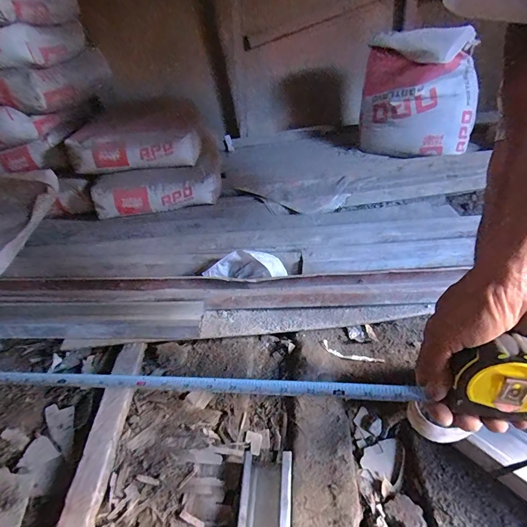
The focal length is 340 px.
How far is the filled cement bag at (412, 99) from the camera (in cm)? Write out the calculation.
Opposite edges: (419, 29), (419, 156)
Actual span ≈ 43.4 cm
Span in pixels = 156 - 29 = 127 px
Depth = focal length * actual span / span in pixels = 340 * 43.4 / 127 = 116.2 cm
